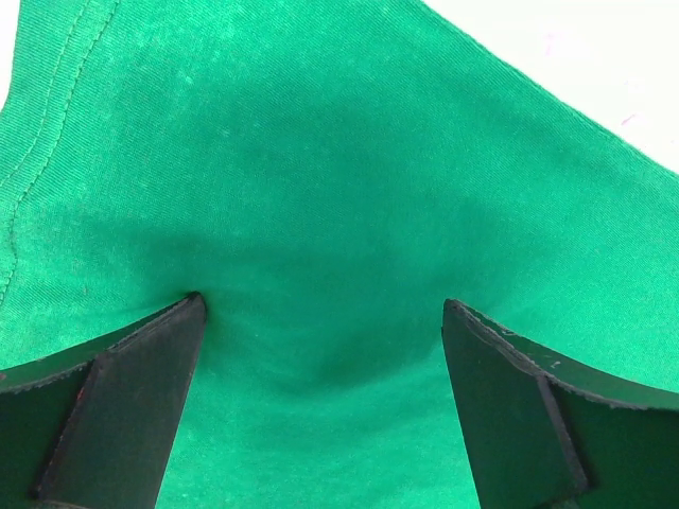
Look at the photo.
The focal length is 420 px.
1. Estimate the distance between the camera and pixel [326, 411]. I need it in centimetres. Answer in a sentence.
Along the camera's viewing axis, pixel [326, 411] is 18 cm out.
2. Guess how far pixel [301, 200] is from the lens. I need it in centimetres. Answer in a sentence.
The range from the camera to pixel [301, 200] is 14 cm.
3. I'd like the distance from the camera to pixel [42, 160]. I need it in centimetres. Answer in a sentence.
As far as I can tell, pixel [42, 160] is 12 cm from the camera.
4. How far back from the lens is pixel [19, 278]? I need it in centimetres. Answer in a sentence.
Along the camera's viewing axis, pixel [19, 278] is 13 cm out.
